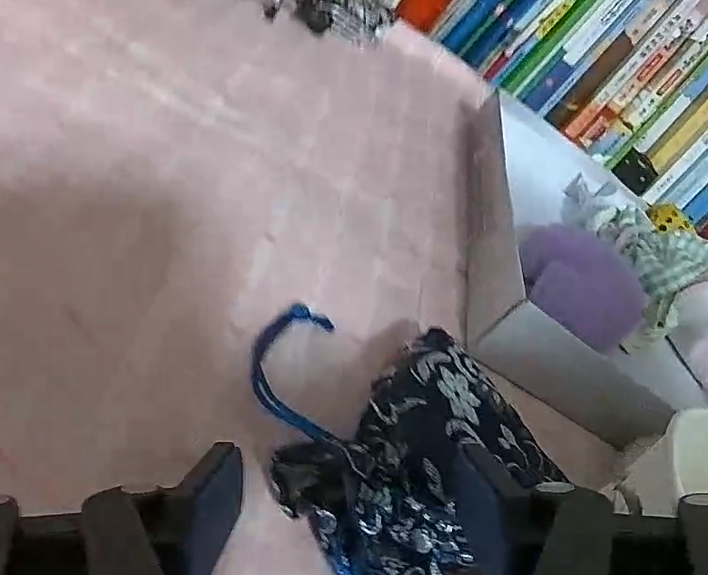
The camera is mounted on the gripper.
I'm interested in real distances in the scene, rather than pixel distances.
Pixel x=81, y=38 lies at a distance from pixel x=606, y=90 of about 18 in.
Of pixel x=61, y=333 and pixel x=596, y=558, the camera is farther from pixel x=61, y=333.
The distance of pixel x=144, y=83 from pixel x=318, y=213 is about 4 in.
From pixel x=61, y=333 to pixel x=258, y=365 it is 2 in.
The camera is separated from pixel x=318, y=213 by 11 in.
The camera depth at pixel x=81, y=38 is 10 in.
The distance from the camera to pixel x=144, y=83 comes out to 10 in.
The camera sees pixel x=258, y=365 at a depth of 8 in.
